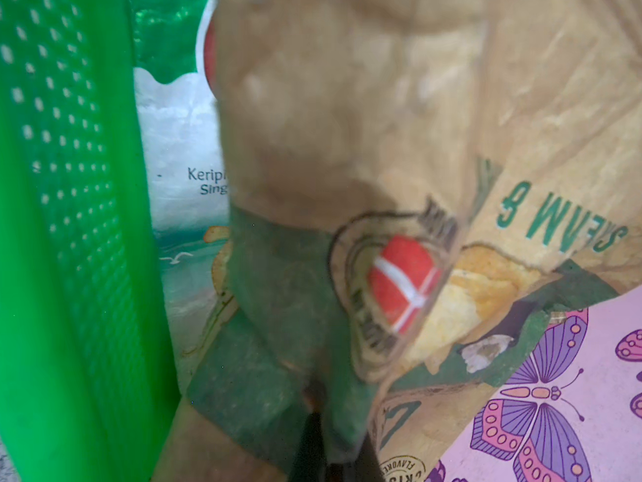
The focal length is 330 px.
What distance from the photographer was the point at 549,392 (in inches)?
19.40

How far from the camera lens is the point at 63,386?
96 millimetres

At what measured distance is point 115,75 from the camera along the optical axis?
13.6 cm

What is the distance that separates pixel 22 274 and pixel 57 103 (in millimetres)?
49

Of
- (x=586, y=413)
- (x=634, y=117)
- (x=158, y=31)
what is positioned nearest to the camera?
(x=634, y=117)

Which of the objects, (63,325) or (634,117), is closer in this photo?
(634,117)

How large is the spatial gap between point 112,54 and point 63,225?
7.1 centimetres

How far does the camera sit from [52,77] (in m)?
0.099

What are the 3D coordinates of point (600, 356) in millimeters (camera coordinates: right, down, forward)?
(429, 165, 479)

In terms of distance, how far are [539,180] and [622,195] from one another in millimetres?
27

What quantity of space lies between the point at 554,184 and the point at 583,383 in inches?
22.40

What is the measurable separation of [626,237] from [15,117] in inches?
6.23

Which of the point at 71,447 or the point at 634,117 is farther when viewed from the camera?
the point at 71,447

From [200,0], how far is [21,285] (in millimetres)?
116

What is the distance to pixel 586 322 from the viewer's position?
1.668 feet

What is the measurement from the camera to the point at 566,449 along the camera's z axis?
1.495 ft

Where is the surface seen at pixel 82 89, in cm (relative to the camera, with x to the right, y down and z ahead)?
(-8.3, -4.9, 12.1)

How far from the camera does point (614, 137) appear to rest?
7.4cm

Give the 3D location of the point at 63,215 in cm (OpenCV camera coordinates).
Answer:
(-7.4, -0.7, 10.0)

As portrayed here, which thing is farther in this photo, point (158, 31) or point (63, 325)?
point (158, 31)

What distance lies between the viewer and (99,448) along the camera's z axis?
113 millimetres

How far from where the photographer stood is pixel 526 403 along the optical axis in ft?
1.653

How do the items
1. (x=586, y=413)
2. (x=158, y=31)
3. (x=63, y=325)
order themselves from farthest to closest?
(x=586, y=413) → (x=158, y=31) → (x=63, y=325)
